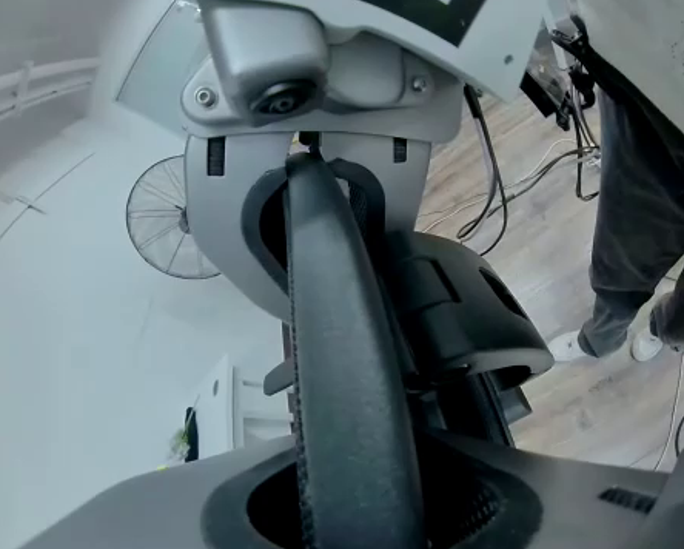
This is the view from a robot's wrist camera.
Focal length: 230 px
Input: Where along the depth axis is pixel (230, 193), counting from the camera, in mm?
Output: ~102 mm
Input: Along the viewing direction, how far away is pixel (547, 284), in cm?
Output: ~92.5 cm
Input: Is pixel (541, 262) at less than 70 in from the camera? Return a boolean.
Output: true
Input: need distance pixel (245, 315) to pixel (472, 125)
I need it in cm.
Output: ~265.9 cm
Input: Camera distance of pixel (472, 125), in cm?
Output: ~178.5 cm
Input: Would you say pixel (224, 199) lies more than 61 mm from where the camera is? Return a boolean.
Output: true
